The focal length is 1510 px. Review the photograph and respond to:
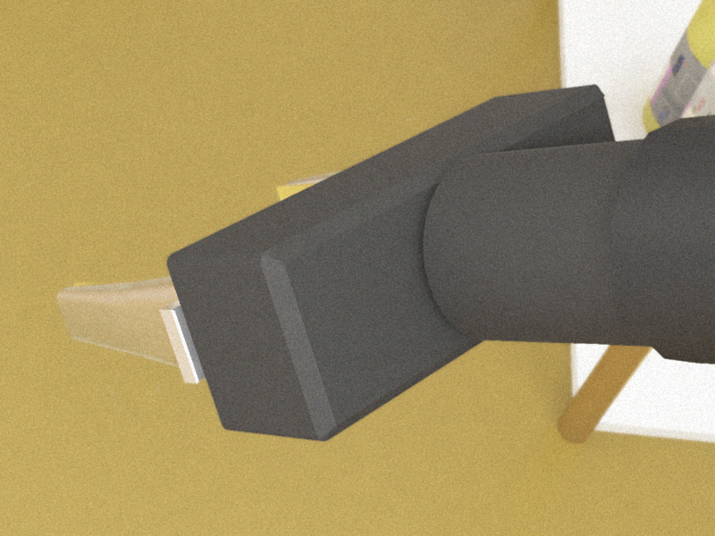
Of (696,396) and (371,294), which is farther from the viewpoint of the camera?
(696,396)

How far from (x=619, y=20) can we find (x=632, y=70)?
0.038m

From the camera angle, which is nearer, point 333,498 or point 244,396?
point 244,396

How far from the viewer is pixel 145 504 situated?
752mm

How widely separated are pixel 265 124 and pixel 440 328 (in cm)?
52.5

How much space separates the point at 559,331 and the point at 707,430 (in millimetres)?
497

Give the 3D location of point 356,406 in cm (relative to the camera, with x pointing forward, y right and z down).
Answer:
(34.7, 0.0, 3.2)

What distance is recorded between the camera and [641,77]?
3.033 feet

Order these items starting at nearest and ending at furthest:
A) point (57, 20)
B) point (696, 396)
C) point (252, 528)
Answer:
point (252, 528) → point (696, 396) → point (57, 20)

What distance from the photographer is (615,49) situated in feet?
3.058

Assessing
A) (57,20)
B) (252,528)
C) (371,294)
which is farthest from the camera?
(57,20)

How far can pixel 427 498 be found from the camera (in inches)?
30.61

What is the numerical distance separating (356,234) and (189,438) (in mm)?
445

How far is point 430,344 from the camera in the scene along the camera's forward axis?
0.363 metres

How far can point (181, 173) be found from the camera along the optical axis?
0.851 m

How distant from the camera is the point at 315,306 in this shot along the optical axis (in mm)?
339

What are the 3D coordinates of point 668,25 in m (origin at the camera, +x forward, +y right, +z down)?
(0.948, 0.195, -0.153)

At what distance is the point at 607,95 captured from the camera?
0.913 meters

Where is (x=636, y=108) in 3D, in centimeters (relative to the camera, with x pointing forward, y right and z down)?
(91.2, 16.9, -9.6)

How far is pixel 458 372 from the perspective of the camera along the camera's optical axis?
816 mm

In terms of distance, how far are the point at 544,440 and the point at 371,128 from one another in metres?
0.214

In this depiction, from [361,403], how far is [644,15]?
0.656m

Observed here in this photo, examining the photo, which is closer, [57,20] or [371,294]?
[371,294]
